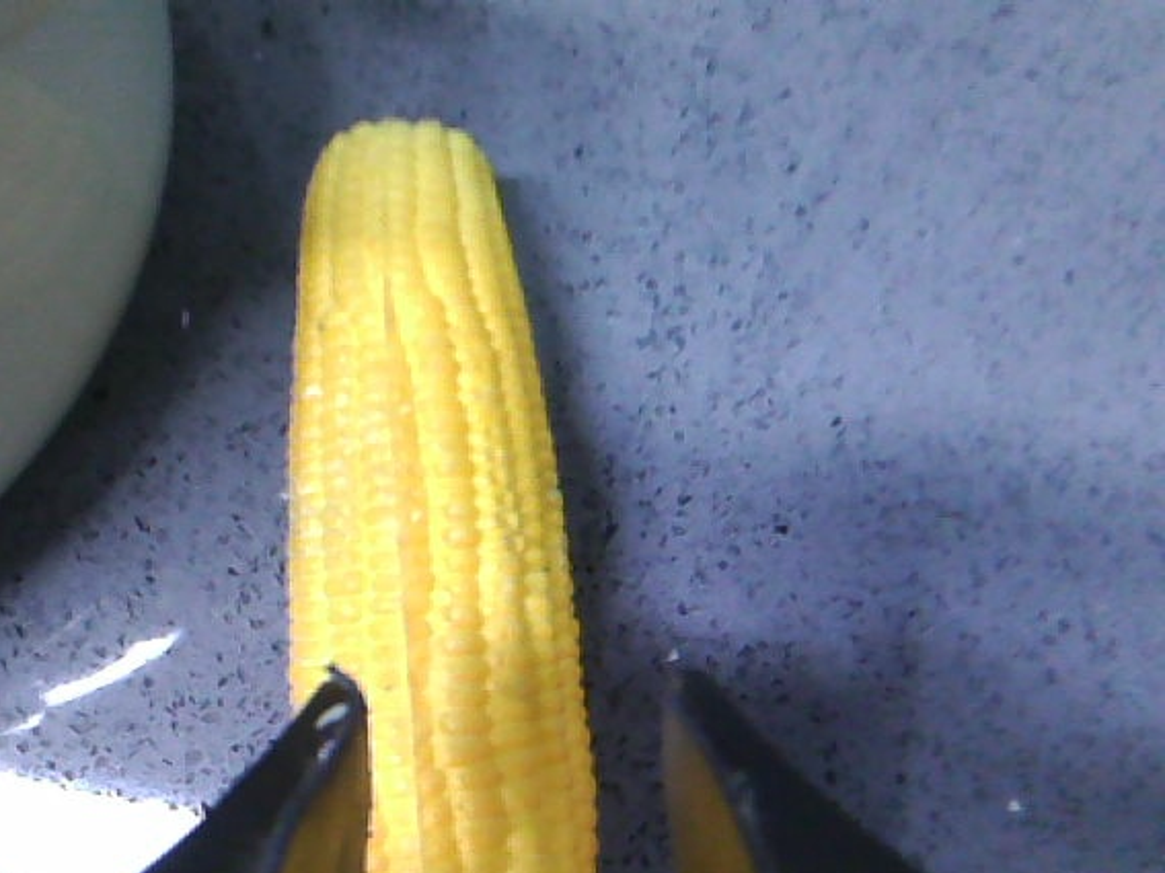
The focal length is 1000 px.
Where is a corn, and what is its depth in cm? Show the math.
Location: (428, 539)
Edge pixels: (290, 565), (563, 535)
Apparent size = √((563 - 290)² + (565 - 535)²) = 275 px
Physical size ≈ 4.8 cm
Distance = focal length · physical size / apparent size = 1000 · 4.8 / 275 = 17.5 cm
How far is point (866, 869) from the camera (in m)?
0.074
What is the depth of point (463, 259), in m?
0.182
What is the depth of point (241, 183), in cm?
23.1
